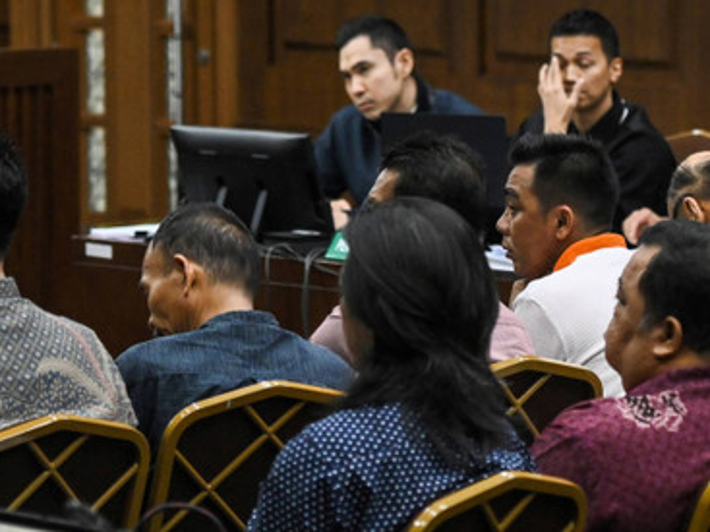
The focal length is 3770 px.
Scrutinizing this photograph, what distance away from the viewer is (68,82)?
10597 mm

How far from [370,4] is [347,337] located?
1095 cm

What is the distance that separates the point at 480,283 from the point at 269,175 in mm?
6248

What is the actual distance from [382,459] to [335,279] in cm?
603

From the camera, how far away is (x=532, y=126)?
444 inches

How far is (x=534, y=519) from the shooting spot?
4078mm

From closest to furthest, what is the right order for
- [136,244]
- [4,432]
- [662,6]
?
1. [4,432]
2. [136,244]
3. [662,6]

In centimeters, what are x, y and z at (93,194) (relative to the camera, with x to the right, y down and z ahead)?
(-110, -30, 1592)

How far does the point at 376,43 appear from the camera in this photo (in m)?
11.6

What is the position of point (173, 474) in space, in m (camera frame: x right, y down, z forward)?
(-0.25, 0.29, 5.18)

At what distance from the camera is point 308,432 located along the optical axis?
3.89 meters

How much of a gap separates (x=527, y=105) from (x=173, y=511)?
891 cm

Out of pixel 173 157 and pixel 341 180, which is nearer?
pixel 341 180

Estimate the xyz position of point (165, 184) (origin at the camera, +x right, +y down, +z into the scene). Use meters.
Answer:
(-0.79, -0.34, 15.64)

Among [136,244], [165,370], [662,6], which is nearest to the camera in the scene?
[165,370]

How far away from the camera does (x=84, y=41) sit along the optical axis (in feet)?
51.9

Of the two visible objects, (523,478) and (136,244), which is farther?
(136,244)

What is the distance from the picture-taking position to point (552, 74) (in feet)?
35.8

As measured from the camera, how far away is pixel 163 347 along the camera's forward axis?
5.71 metres

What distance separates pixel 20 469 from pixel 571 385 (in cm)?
117

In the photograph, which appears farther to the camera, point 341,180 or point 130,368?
point 341,180

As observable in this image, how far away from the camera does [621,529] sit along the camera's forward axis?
14.3 feet

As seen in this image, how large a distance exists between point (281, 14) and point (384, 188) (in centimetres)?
836
